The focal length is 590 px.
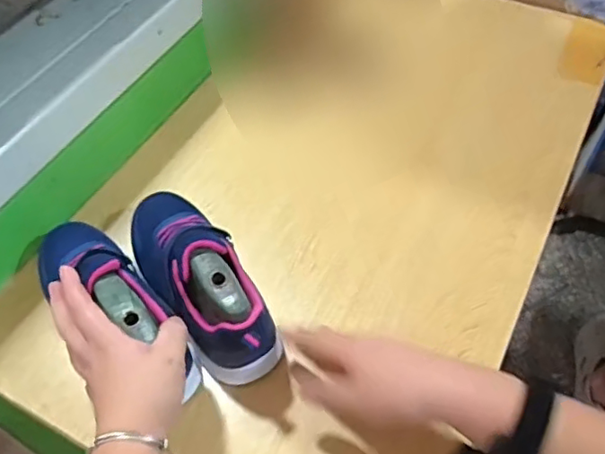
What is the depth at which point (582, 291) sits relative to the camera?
1.494m

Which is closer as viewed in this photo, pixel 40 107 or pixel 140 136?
pixel 40 107

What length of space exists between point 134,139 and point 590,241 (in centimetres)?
126.1

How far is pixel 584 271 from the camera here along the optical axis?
151.2cm

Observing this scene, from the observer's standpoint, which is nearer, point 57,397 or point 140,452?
point 140,452

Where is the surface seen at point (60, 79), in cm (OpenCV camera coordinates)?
(-25.1, -15.4, 60.8)

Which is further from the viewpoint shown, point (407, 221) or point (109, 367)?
point (407, 221)

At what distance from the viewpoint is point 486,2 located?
87.9cm

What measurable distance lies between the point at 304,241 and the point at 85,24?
1.139ft

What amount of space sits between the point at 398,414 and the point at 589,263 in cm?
129.4

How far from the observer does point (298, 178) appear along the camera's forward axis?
675 millimetres

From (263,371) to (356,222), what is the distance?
199mm

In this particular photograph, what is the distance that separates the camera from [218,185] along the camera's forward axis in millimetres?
685

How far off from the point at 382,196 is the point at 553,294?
1002 millimetres

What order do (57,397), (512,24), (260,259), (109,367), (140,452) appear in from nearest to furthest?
1. (140,452)
2. (109,367)
3. (57,397)
4. (260,259)
5. (512,24)

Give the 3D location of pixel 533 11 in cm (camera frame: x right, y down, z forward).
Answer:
(33.7, -31.5, 85.3)

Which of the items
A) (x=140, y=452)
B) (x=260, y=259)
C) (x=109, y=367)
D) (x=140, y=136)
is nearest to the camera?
(x=140, y=452)

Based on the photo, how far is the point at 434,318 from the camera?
572 mm

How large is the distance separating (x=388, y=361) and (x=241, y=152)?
14.36 inches

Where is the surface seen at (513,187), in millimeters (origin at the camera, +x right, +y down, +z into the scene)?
(242, -45, 670)

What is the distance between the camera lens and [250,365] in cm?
51.5

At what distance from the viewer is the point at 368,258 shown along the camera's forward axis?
608mm

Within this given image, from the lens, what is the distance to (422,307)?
580mm
